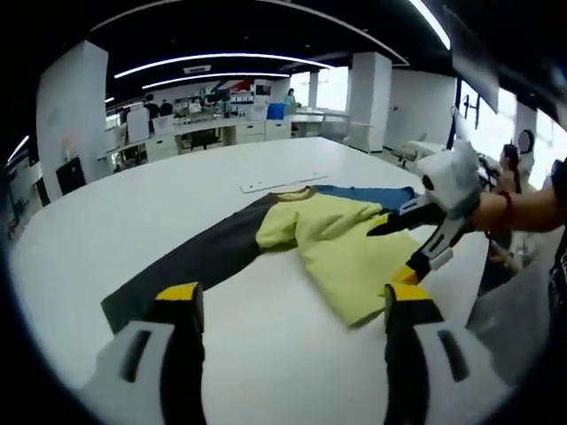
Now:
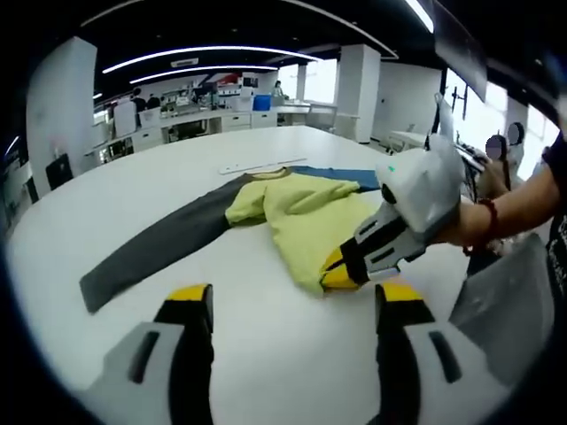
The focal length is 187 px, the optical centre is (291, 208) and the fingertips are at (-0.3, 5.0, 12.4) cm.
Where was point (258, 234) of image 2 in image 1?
[290, 261]
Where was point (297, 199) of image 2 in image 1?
[326, 224]
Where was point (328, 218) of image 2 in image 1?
[355, 243]
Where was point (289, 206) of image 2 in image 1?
[319, 232]
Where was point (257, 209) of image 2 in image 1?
[288, 235]
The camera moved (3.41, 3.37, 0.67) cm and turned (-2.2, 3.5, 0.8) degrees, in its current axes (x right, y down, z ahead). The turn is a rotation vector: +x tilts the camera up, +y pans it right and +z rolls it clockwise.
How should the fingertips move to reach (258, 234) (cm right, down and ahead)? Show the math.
In image 1: (290, 261)
Lens distortion: too large to triangulate
Depth ≈ 30.0 cm
Right of the camera ≈ -5.4 cm
Down from the camera ≈ 4.3 cm
From the fingertips = (right, down, depth) - fingertips = (-5.4, 4.3, 30.0) - (-0.3, 5.0, 12.4) = (-5.1, -0.7, 17.6) cm
Between the fingers? no
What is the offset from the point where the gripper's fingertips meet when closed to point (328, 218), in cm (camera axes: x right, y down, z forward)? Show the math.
In image 1: (355, 243)
Lens distortion: too large to triangulate
Depth ≈ 34.3 cm
Right of the camera = (x - centre x) * depth / focal length = (328 - 291) * 34.3 / 187 = 6.8 cm
Down from the camera = (y - centre y) * depth / focal length = (218 - 208) * 34.3 / 187 = 1.8 cm
From the fingertips = (right, down, depth) - fingertips = (6.8, 1.8, 34.3) - (-0.3, 5.0, 12.4) = (7.1, -3.2, 21.9) cm
Between the fingers? no
